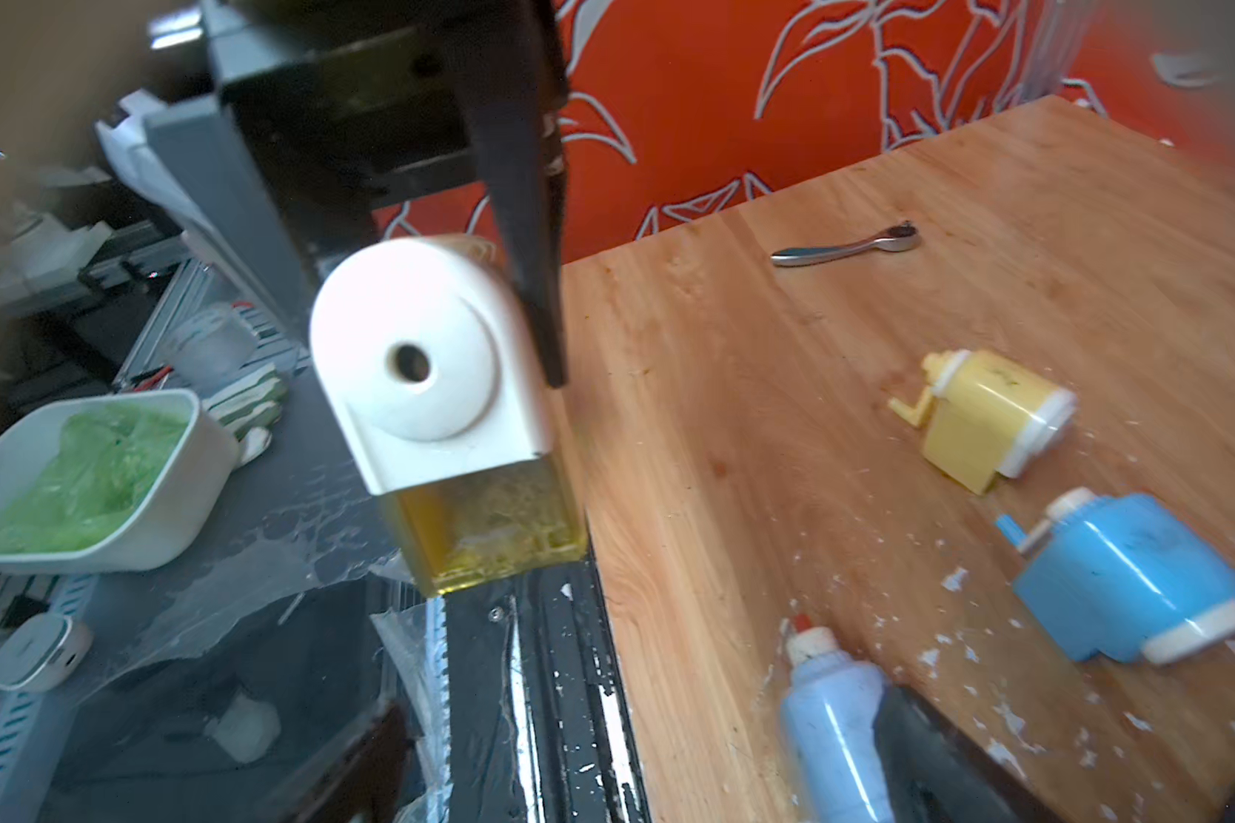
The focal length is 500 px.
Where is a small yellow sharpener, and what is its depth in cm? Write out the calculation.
Pixel: (999, 411)
Edges: (936, 465), (1018, 364)
Span in the image = √((1018 - 936)² + (465 - 364)²) = 130 px
Actual span ≈ 8.5 cm
Depth = focal length · actual span / span in the image = 500 · 8.5 / 130 = 32.7 cm
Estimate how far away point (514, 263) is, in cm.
11.7
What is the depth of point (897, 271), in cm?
51.3
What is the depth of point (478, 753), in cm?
32.1
